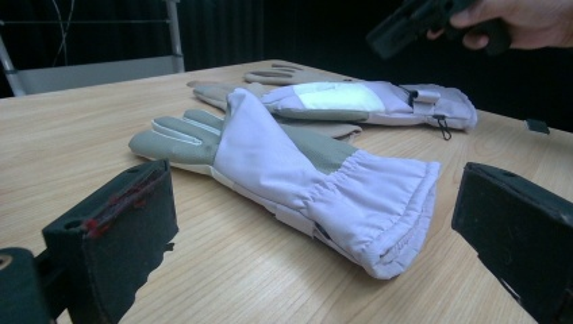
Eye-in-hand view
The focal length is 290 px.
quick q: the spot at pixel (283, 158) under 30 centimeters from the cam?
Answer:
yep
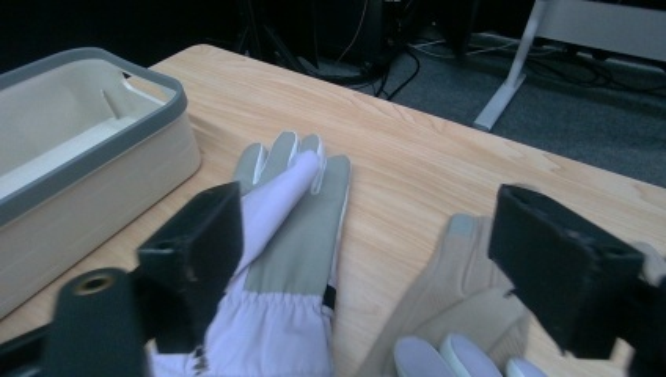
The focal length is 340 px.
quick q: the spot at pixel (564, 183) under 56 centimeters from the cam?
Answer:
yep
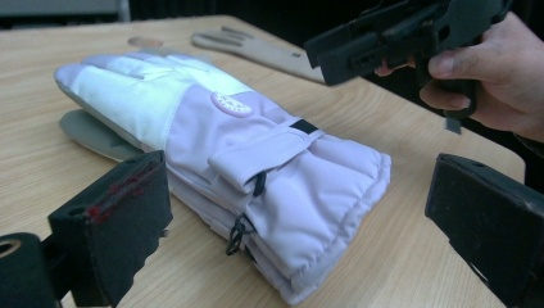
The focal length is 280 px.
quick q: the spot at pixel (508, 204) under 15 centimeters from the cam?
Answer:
yep
